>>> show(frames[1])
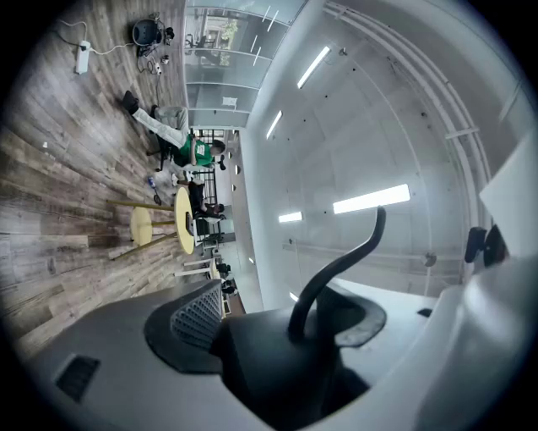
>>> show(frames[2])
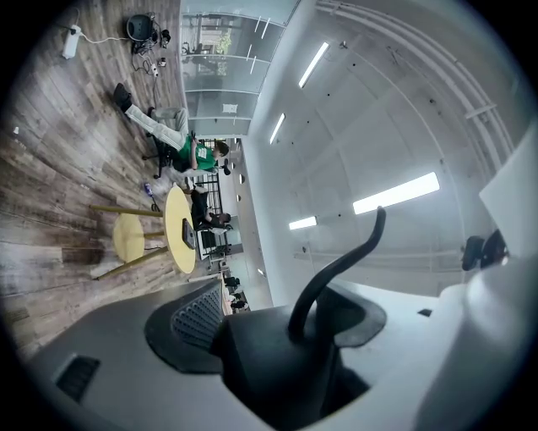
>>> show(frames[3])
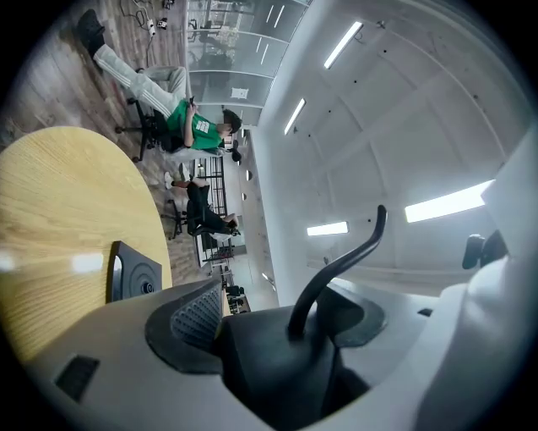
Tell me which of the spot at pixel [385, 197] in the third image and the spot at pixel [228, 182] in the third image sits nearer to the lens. spot at pixel [385, 197] in the third image
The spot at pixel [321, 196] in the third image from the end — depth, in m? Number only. 3.62
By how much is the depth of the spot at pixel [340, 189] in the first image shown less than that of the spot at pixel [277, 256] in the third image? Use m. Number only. 1.17
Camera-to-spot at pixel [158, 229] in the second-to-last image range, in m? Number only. 1.66
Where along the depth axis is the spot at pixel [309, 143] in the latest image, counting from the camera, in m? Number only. 4.02
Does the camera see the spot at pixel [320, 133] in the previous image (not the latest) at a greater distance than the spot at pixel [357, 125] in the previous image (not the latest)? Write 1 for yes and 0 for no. 1
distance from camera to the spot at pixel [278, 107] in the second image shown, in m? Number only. 4.31
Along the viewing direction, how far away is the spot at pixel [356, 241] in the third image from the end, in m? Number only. 2.59
